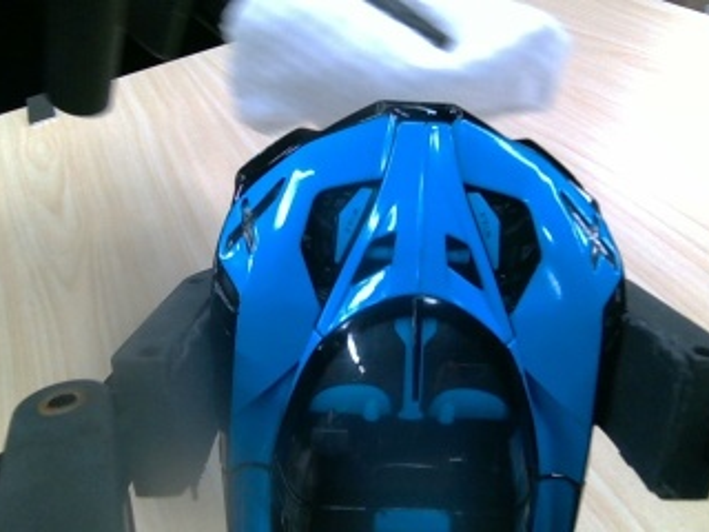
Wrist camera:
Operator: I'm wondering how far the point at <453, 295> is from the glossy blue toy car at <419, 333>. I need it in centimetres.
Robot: 0.7
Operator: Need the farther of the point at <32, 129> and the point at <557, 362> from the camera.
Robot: point at <32, 129>
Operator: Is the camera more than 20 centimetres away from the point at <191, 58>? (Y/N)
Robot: Y.
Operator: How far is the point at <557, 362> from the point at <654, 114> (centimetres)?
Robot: 32.0
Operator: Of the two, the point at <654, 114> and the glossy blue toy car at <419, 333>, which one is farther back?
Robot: point at <654, 114>
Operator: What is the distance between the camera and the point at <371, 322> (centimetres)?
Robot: 6.8
